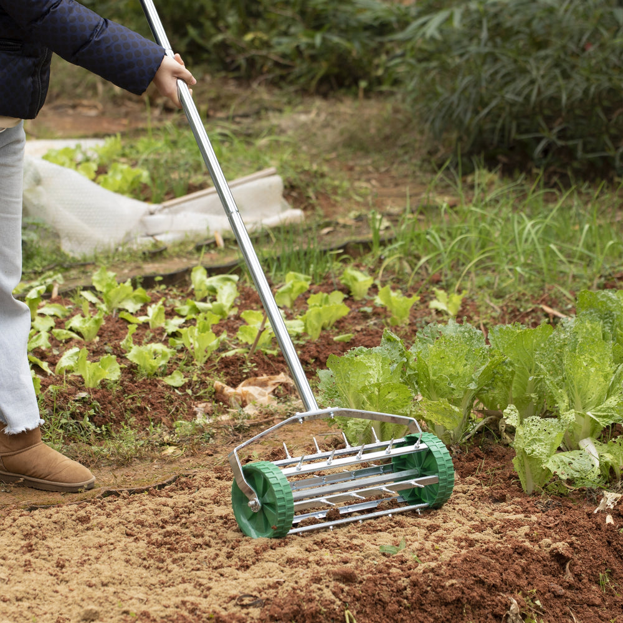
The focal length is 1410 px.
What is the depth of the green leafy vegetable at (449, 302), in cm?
676.2
